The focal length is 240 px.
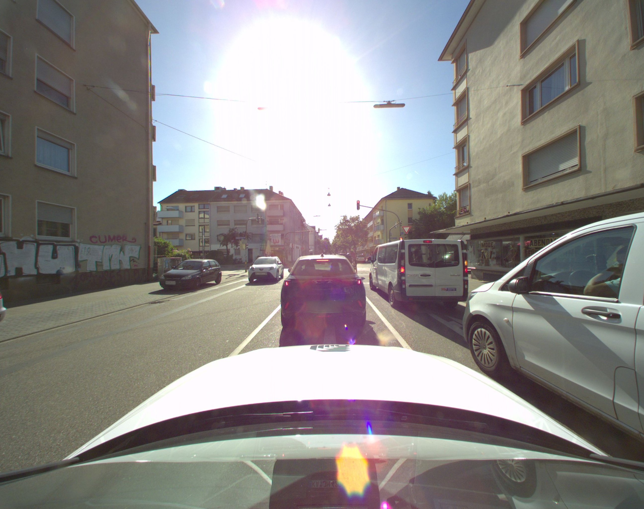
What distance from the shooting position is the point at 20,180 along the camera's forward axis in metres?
8.60

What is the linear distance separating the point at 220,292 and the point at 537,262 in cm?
1091

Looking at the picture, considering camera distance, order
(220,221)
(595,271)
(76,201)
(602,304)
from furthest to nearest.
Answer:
1. (220,221)
2. (76,201)
3. (595,271)
4. (602,304)

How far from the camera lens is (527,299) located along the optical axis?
2484 millimetres

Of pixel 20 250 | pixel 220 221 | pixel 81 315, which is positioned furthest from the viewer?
pixel 220 221

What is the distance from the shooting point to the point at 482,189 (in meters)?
12.8

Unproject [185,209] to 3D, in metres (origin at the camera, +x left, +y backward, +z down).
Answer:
(28.17, -48.06, -8.65)

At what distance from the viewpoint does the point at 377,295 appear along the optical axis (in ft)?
29.7

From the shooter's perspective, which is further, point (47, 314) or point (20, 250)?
point (20, 250)

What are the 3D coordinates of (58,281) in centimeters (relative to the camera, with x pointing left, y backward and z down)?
(1093, -983, 113)

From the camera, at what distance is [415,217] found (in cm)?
4686

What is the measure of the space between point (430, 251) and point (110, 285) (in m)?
14.7

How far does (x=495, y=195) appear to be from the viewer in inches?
469

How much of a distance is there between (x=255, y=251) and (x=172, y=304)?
4062cm

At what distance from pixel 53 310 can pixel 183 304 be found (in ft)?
11.4

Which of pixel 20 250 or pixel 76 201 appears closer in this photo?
pixel 20 250

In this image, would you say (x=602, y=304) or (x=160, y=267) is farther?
(x=160, y=267)

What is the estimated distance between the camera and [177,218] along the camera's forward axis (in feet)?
157

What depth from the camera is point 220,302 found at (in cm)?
809

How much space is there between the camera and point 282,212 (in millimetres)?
46087

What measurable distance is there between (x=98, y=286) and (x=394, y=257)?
44.5 feet

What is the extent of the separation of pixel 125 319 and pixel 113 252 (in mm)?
8445

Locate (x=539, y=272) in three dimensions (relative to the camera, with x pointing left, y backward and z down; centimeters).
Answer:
(-229, -260, 20)
